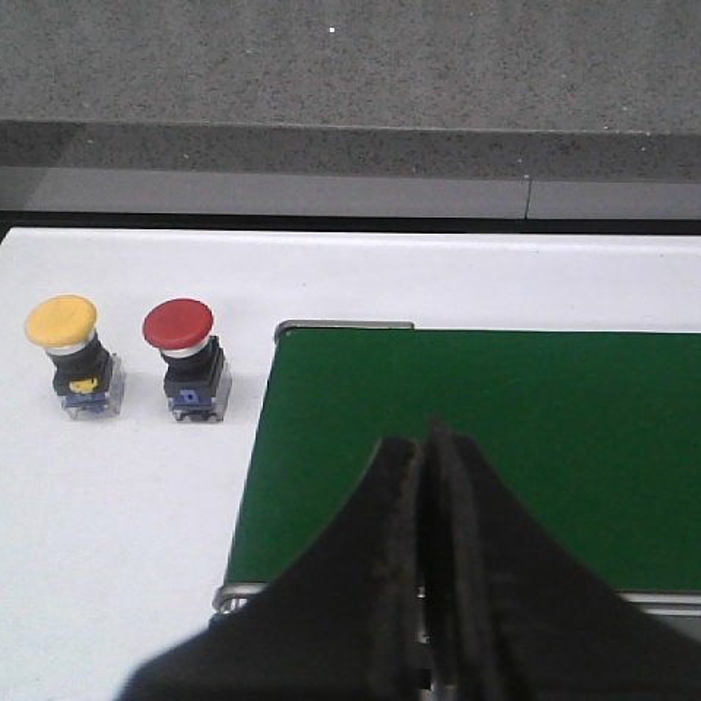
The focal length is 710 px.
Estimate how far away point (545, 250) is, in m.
0.559
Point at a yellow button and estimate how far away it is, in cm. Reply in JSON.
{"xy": [63, 320], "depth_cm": 40.3}
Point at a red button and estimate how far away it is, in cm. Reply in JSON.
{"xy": [177, 324], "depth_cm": 40.1}
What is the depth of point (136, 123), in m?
0.507
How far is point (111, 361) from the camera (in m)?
0.445
